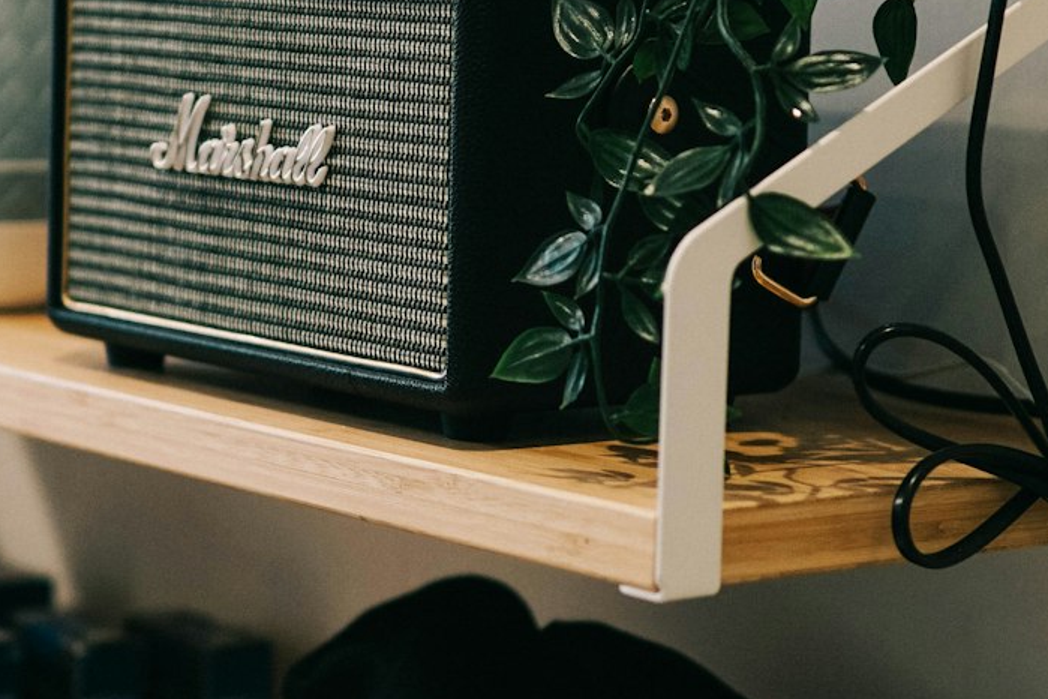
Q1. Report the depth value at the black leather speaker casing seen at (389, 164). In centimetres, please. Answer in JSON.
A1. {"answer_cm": 165.5}

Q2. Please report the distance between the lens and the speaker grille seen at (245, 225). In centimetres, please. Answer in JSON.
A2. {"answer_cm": 173.4}

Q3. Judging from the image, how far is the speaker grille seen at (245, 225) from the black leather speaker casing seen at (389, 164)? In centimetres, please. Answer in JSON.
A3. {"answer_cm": 10.1}

